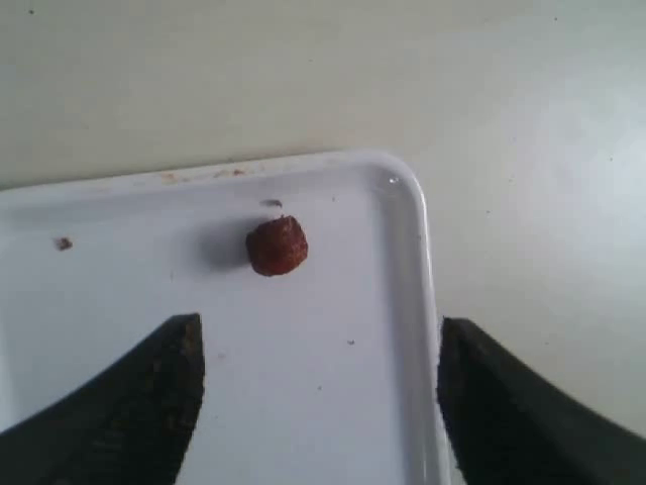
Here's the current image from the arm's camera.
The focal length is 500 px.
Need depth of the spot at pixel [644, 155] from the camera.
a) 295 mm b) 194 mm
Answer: a) 295 mm
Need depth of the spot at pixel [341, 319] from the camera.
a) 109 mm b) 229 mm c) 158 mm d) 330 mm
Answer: b) 229 mm
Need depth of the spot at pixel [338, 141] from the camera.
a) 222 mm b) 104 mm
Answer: a) 222 mm
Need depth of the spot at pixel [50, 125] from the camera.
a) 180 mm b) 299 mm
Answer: a) 180 mm
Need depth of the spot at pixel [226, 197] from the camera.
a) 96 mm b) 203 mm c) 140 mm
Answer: b) 203 mm
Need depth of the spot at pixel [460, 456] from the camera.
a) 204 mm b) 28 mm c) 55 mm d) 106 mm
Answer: d) 106 mm
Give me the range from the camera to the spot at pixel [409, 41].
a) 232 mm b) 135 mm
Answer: a) 232 mm
